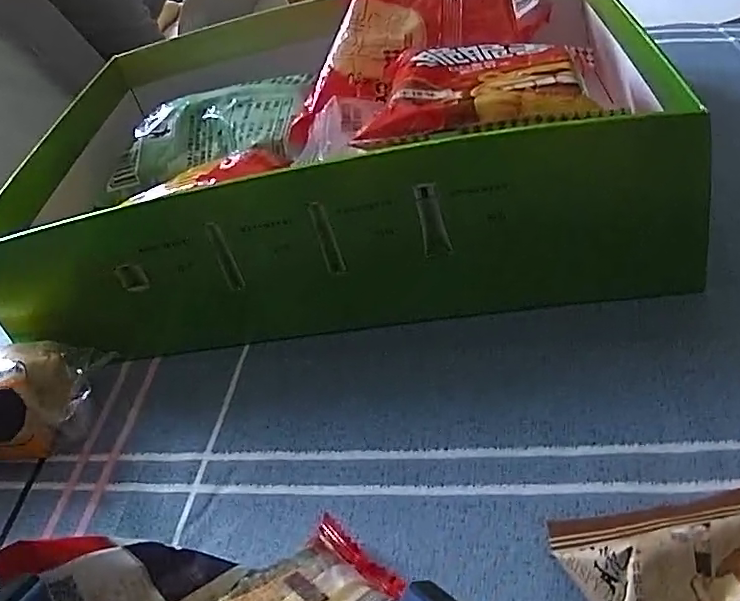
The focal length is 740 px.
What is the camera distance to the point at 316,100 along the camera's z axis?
338 mm

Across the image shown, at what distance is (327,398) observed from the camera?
0.247 metres

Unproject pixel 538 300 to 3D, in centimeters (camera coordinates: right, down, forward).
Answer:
(5.9, -0.1, 25.3)

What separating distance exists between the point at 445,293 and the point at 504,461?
67mm

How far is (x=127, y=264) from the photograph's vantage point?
0.841ft

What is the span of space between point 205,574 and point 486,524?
0.253 feet

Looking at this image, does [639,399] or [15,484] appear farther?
[15,484]

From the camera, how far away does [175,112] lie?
36.8 centimetres

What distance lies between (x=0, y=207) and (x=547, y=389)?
0.231 metres

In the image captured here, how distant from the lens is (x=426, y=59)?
0.940 ft

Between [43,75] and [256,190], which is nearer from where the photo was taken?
[256,190]

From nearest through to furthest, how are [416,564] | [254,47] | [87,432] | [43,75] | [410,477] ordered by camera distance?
1. [416,564]
2. [410,477]
3. [87,432]
4. [254,47]
5. [43,75]

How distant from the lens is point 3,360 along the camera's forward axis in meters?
0.259

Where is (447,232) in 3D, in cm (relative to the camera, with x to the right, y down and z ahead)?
(2.5, -2.2, 23.9)

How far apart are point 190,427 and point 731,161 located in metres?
0.257

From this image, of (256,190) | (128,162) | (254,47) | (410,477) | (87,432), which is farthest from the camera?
(254,47)

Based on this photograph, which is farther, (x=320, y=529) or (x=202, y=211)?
(x=202, y=211)

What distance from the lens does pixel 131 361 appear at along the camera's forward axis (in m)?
0.290

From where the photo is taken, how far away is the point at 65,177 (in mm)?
342

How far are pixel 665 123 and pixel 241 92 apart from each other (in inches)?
8.71

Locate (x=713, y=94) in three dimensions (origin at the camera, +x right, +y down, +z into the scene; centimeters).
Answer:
(18.3, -11.1, 35.1)

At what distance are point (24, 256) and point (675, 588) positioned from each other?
239 millimetres

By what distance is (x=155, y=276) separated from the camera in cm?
25.9
